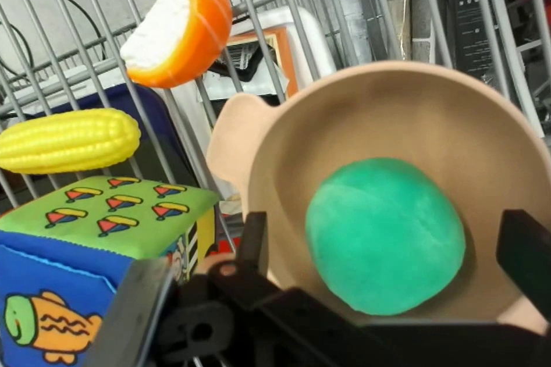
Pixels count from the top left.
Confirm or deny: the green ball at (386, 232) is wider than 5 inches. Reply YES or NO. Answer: NO
